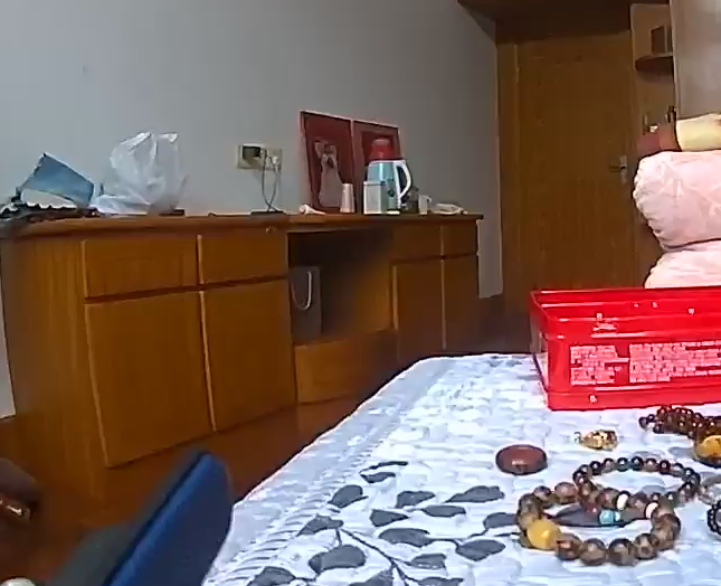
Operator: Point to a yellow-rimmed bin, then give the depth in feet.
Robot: This image doesn't seem to have a yellow-rimmed bin in it.
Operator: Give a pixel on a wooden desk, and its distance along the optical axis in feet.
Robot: column 221, row 312, 6.3 ft
